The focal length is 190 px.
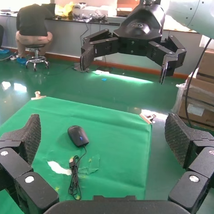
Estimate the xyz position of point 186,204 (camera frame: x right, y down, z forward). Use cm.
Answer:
(2.8, 3.6, 7.4)

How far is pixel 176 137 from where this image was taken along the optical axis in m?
0.140

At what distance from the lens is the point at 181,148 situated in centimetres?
13.2

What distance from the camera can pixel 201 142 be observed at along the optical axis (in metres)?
0.119

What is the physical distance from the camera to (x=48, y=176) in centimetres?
54.7

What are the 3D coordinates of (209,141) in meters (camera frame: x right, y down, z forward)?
(0.060, 0.021, 0.120)

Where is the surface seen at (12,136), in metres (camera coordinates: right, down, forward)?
(-0.061, 0.019, 0.117)

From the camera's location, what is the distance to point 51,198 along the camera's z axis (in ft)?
0.239

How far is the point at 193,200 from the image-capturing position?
0.076 metres

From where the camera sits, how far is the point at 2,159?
0.304ft

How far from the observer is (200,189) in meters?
0.082

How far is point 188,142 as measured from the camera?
0.123 meters

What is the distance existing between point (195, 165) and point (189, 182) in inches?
0.54
